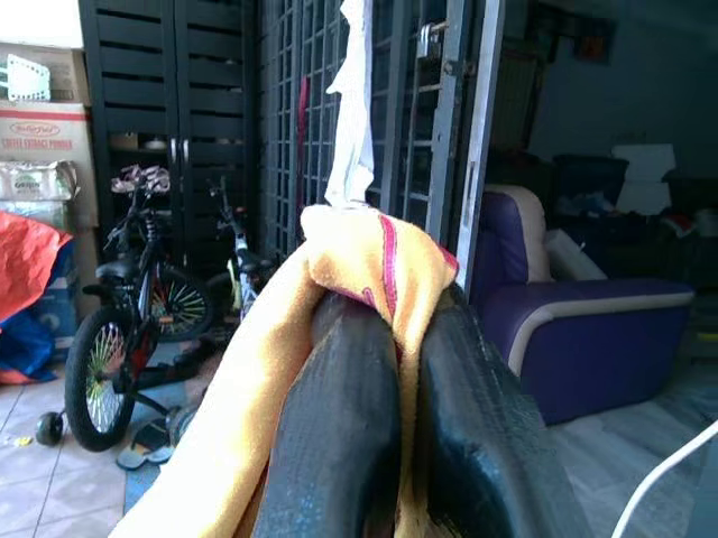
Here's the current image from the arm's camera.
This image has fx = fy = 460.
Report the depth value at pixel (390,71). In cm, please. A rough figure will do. 118 centimetres.
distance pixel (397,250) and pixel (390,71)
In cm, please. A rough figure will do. 121 centimetres.
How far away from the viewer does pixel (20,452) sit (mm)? 1418 millimetres.
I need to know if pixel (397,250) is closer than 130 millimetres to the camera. Yes.
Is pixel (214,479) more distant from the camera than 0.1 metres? No.
